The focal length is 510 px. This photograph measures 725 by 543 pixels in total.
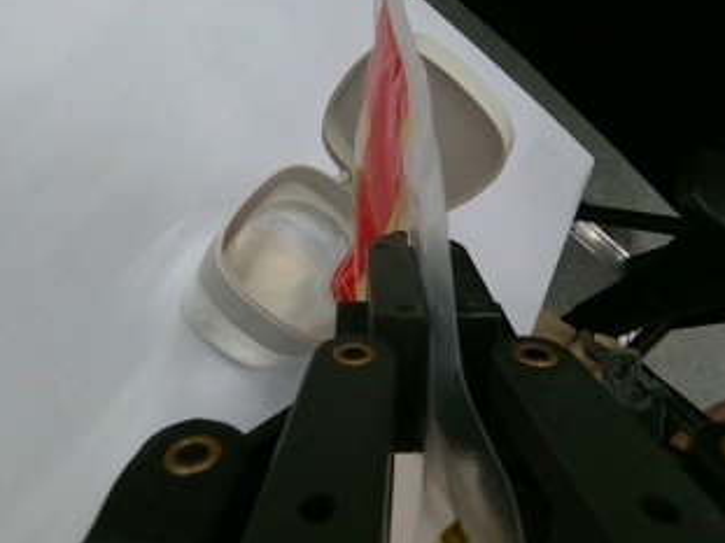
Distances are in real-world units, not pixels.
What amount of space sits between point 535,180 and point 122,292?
0.349 metres

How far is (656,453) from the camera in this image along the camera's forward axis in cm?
5.6

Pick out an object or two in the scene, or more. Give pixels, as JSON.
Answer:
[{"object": "clear container", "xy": [276, 278]}]

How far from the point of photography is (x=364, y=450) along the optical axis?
0.058 meters

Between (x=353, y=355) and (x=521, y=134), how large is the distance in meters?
0.433

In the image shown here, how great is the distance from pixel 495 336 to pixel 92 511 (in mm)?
246

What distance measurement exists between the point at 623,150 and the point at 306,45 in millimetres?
1157

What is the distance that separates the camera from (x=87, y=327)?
10.50 inches

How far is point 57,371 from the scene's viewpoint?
0.255 meters

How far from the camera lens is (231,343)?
0.282 m

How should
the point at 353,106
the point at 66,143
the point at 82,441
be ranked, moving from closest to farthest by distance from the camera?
the point at 353,106 → the point at 82,441 → the point at 66,143

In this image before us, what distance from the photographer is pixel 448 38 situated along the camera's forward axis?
0.453m

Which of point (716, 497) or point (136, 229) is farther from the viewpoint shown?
point (136, 229)

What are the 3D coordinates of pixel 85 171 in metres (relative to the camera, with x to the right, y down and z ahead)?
(-0.159, -0.058, 0.288)

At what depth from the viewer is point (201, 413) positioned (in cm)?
28.0

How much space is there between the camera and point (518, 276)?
1.361ft

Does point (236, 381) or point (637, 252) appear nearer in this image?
point (236, 381)

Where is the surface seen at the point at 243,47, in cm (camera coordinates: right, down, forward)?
(-8.4, -15.9, 35.7)
